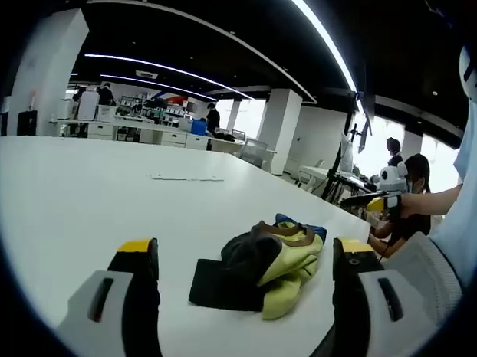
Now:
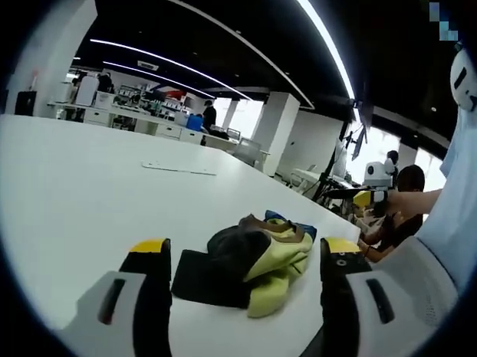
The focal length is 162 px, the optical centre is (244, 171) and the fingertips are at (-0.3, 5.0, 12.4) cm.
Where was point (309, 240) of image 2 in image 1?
[319, 242]
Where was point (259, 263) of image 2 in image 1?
[272, 267]
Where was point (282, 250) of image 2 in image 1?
[293, 254]
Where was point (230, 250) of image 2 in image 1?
[244, 257]
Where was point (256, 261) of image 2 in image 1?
[269, 266]
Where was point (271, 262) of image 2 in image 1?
[283, 266]
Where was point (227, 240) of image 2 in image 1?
[240, 248]
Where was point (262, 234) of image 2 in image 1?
[273, 241]
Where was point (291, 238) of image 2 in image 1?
[302, 241]
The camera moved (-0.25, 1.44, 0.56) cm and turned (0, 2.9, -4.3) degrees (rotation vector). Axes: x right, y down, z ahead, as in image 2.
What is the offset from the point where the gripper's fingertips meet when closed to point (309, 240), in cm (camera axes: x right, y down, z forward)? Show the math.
In image 1: (319, 242)
Lens distortion: too large to triangulate
Depth: about 27.3 cm
Right of the camera: about 12.6 cm
Down from the camera: about 13.3 cm
From the fingertips = (right, down, depth) - fingertips = (12.6, 13.3, 27.3) - (-0.3, 5.0, 12.4) = (12.9, 8.3, 14.9) cm
Would closing now pinch that exact spot? no
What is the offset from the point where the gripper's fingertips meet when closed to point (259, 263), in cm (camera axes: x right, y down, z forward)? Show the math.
In image 1: (272, 267)
Lens distortion: too large to triangulate
Depth: about 16.7 cm
Right of the camera: about 1.8 cm
Down from the camera: about 10.7 cm
From the fingertips = (right, down, depth) - fingertips = (1.8, 10.7, 16.7) - (-0.3, 5.0, 12.4) = (2.1, 5.7, 4.3) cm
Would closing now pinch that exact spot? no
